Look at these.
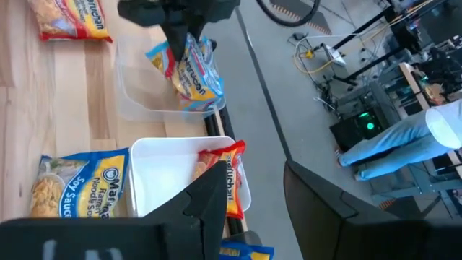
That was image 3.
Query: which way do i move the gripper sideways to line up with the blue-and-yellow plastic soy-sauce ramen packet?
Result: left
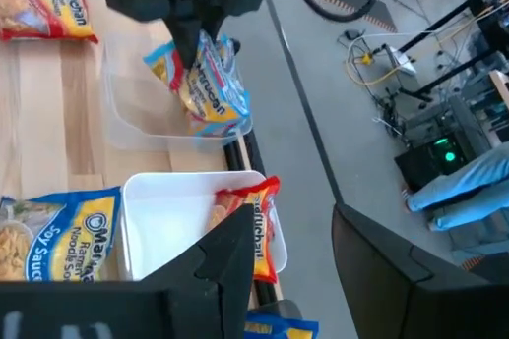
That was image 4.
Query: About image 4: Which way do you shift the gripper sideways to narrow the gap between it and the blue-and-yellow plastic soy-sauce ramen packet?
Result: left
